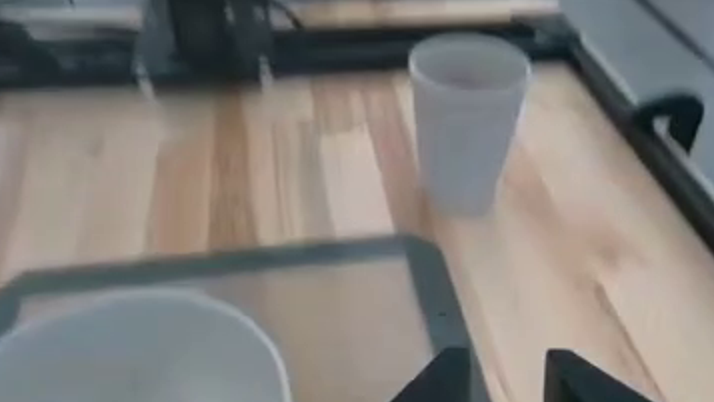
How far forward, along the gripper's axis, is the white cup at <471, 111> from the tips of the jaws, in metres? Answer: Looks like 0.338 m.
